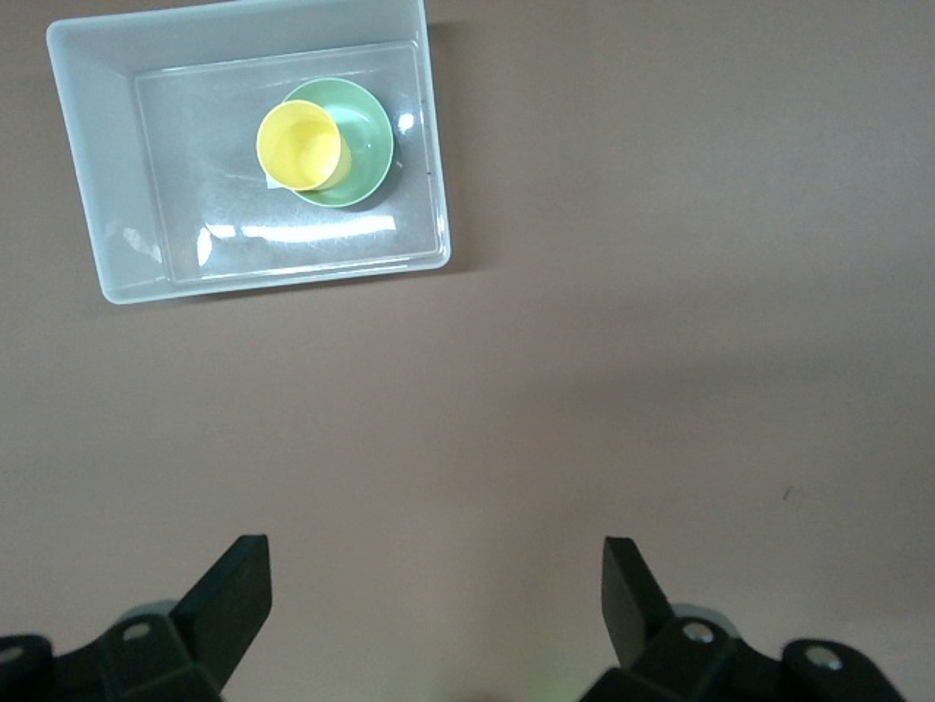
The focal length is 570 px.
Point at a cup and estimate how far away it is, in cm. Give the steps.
Location: (300, 146)
Opposite edges: (268, 114), (330, 176)
Size in pixels = √((330 − 268)² + (176 − 114)²) = 88 px
Actual size ≈ 7.7 cm
Distance from the camera = focal length × actual size / size in pixels = 570 × 7.7 / 88 = 49.9 cm
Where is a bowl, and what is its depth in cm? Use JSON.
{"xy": [365, 141], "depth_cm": 58.7}
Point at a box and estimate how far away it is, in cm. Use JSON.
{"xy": [88, 174], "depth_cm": 50.4}
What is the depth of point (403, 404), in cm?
63.3
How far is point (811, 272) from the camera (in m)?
0.611
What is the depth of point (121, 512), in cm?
65.2
